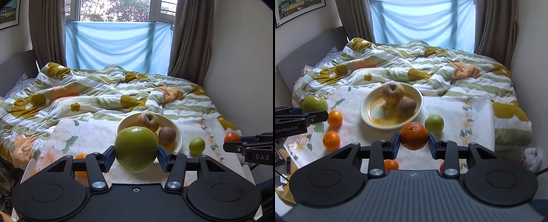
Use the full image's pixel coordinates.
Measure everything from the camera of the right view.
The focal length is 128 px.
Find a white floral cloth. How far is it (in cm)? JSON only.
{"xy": [462, 109], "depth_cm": 37.4}
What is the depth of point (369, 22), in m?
1.236
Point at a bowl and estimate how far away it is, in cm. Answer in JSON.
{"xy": [365, 113], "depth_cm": 37.2}
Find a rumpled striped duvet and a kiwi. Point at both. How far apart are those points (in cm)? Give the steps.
Rumpled striped duvet: pixel (428, 68), depth ≈ 91.4 cm
Kiwi: pixel (407, 106), depth ≈ 34.6 cm
Difference across the image ≈ 30.4 cm
Depth difference = 91.4 - 34.6 = 56.8 cm
Total distance = √(difference across the image² + depth difference²) = √(30.4² + 56.8²) = 64.4 cm
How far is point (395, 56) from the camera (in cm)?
98.6
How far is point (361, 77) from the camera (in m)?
0.844
